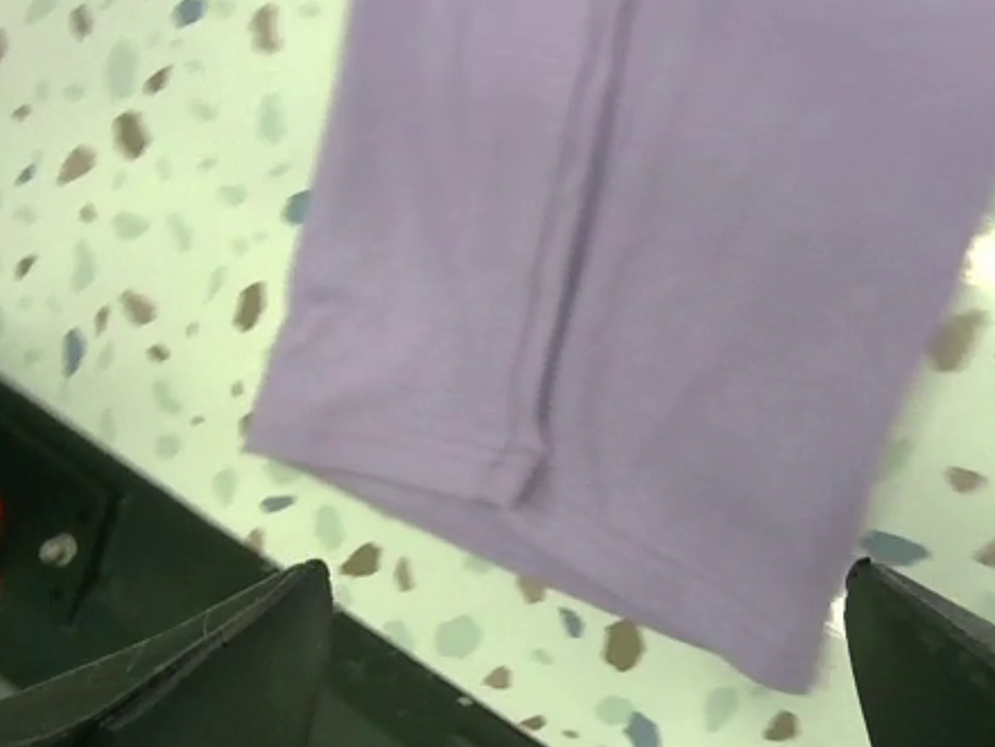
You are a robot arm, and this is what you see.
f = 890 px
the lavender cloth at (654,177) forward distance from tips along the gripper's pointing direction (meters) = 0.19
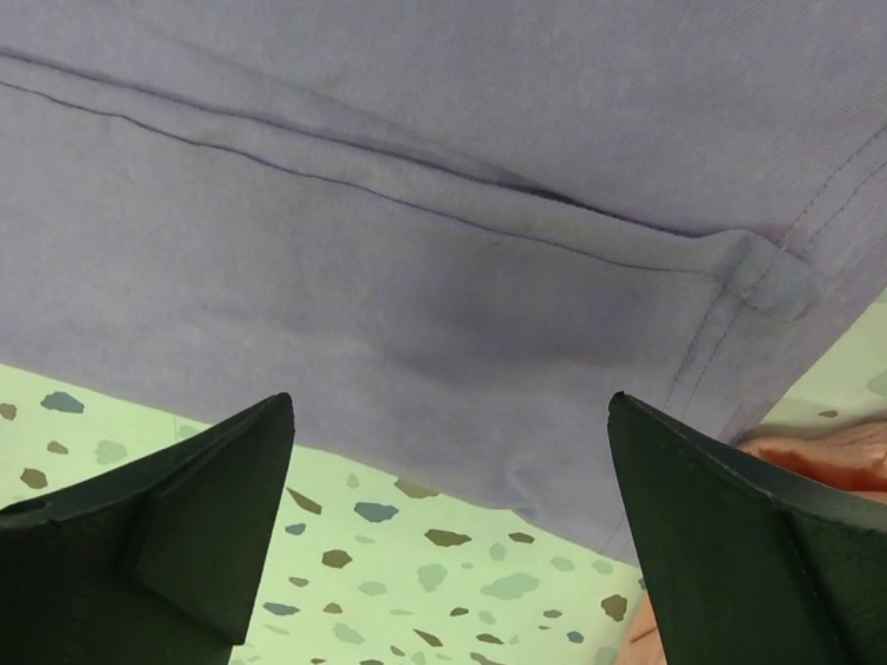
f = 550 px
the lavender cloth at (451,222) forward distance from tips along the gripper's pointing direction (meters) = 0.04
